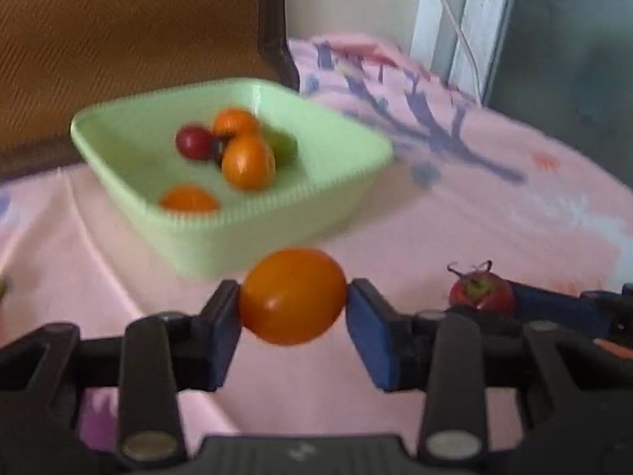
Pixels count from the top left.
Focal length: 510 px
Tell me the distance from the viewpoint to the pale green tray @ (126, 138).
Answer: About 367 mm
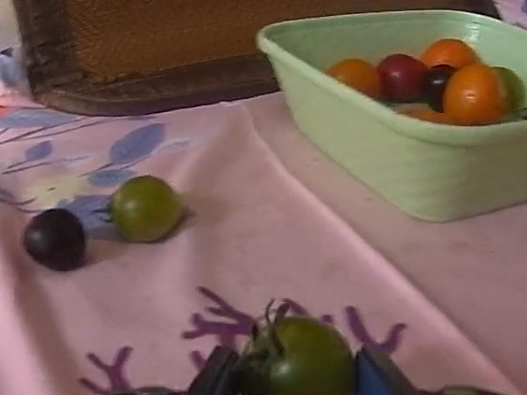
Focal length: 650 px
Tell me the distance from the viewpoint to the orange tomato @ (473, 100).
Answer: About 340 mm
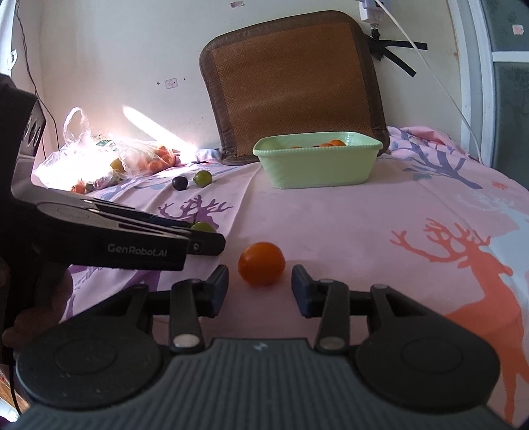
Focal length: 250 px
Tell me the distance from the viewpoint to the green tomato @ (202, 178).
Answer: About 369 mm
